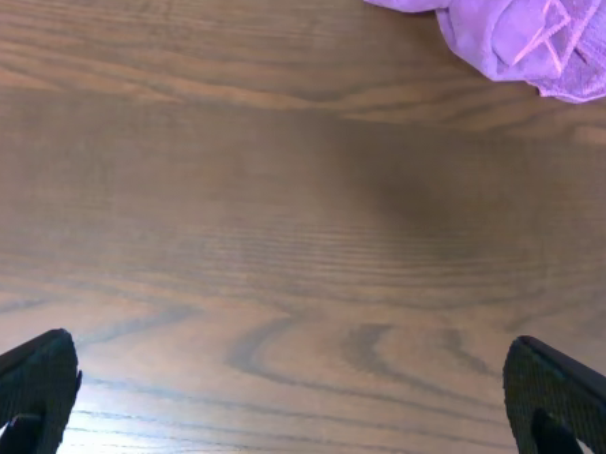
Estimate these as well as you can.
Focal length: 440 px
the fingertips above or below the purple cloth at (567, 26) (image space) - Below.
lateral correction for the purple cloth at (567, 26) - Right.
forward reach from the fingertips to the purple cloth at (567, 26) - 36.4 centimetres.
